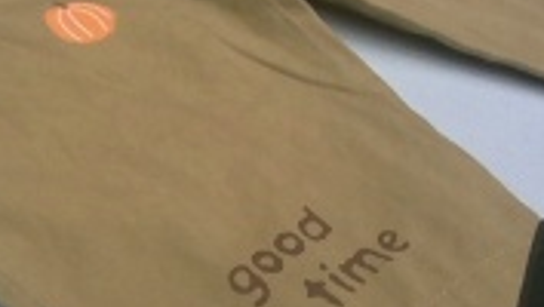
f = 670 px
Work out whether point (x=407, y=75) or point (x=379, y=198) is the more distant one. Point (x=407, y=75), by depth.
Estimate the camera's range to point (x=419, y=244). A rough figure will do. Point (x=419, y=244) sits about 210 mm away.
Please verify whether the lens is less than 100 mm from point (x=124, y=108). no
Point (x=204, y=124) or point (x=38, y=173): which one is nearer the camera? Should be point (x=38, y=173).
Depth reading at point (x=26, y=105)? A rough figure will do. The camera is 213 mm from point (x=26, y=105).
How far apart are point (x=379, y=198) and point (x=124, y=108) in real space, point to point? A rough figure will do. About 88 mm, straight-line.
